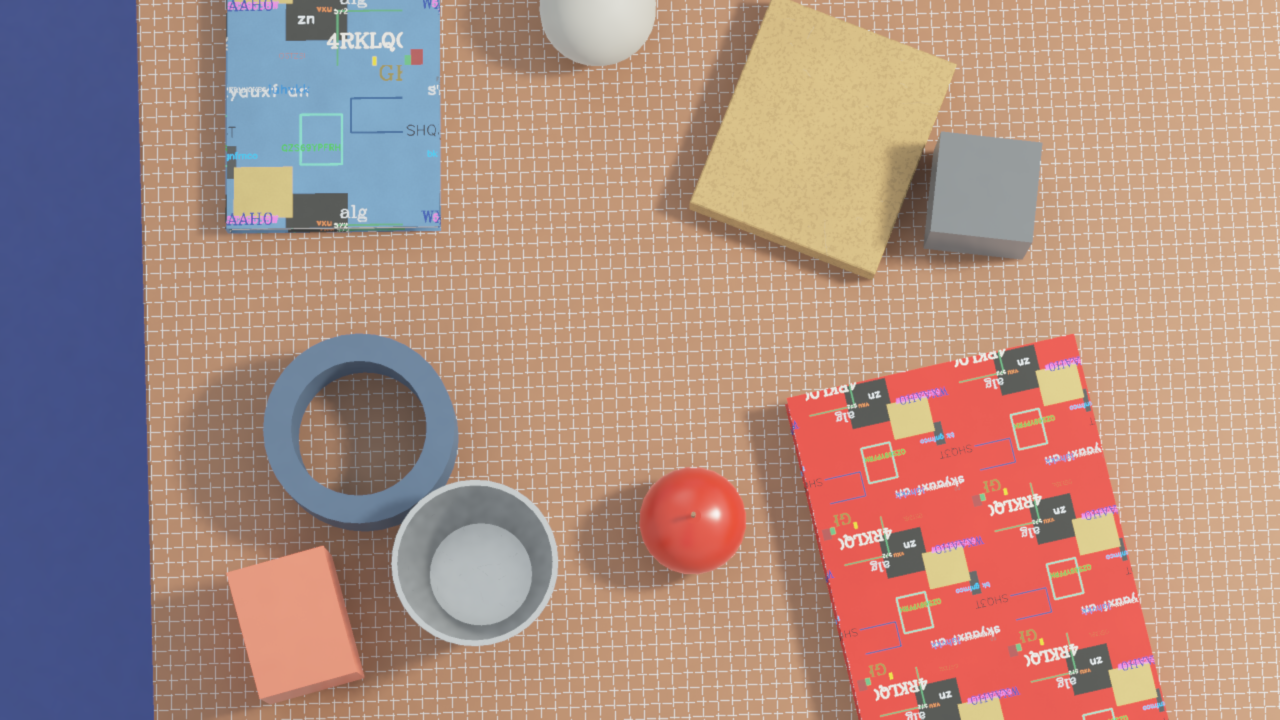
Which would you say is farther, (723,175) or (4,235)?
(4,235)

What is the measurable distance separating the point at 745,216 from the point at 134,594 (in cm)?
90.9

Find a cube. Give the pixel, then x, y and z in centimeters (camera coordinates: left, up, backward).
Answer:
(982,195), at (-19.2, 9.2, -213.2)

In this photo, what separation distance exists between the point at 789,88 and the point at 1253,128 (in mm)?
271

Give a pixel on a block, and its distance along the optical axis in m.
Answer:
[295,625], 2.097 m

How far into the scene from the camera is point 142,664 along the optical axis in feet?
9.526

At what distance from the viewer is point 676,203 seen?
2190 mm

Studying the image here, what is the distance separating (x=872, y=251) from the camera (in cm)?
216.2

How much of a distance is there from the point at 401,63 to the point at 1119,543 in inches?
19.41

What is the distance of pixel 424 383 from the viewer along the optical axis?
83.75 inches

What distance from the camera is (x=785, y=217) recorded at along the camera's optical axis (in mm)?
2165

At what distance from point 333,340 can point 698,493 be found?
0.222 meters

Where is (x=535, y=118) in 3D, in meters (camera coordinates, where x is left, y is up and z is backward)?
(0.060, 0.140, -2.197)

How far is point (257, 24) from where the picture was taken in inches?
86.18

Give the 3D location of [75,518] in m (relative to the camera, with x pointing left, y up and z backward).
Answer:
(0.434, -0.122, -2.919)

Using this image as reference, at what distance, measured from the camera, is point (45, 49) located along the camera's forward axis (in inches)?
116.98

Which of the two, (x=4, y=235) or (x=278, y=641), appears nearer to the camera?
(x=278, y=641)

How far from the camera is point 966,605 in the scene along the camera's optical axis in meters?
2.129
